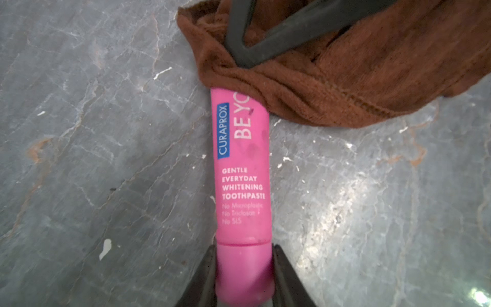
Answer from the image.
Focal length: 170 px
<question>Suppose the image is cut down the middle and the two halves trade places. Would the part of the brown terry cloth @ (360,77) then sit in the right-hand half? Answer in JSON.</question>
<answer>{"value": "no"}</answer>
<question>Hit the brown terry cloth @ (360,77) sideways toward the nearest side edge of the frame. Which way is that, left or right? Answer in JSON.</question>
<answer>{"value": "right"}</answer>
